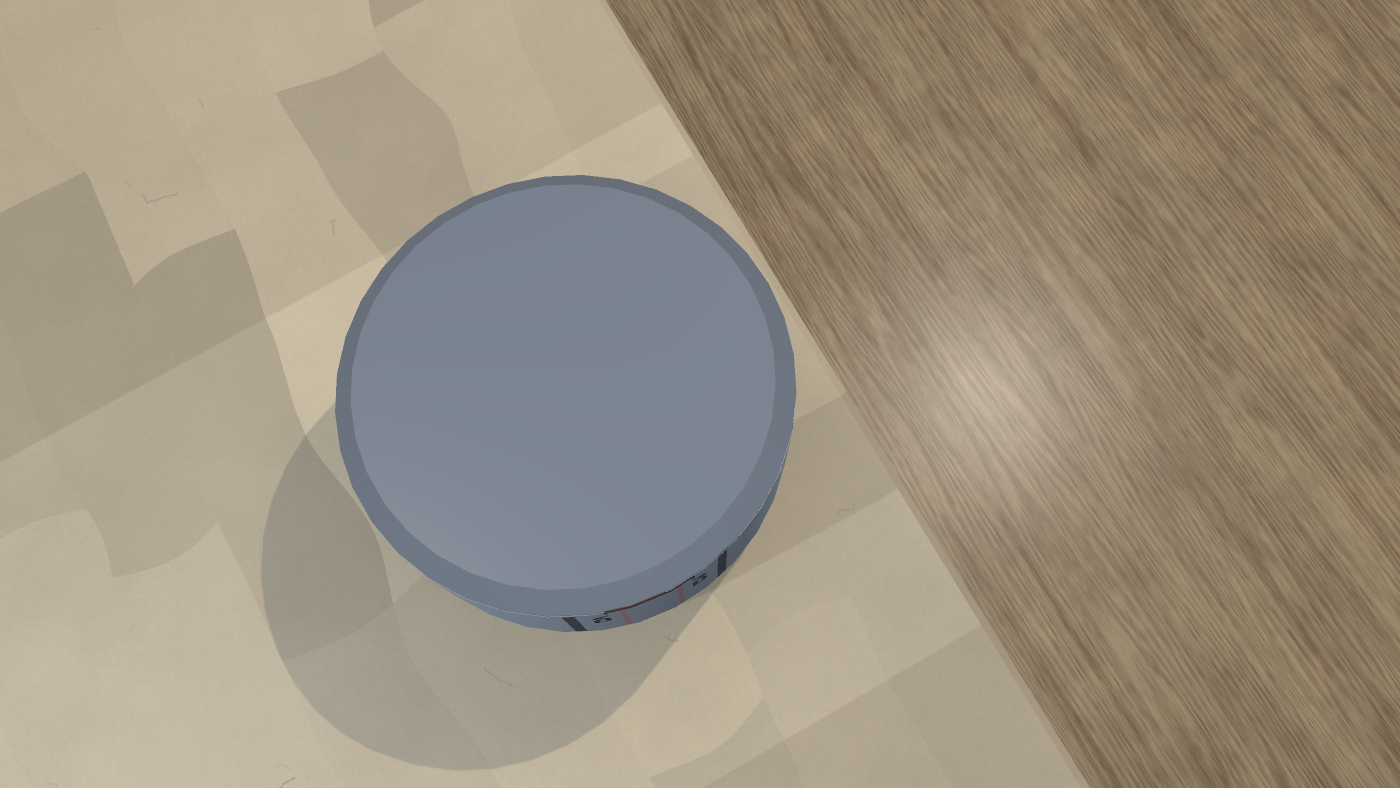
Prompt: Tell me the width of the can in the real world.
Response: about 84 millimetres

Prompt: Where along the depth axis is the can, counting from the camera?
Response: about 217 millimetres

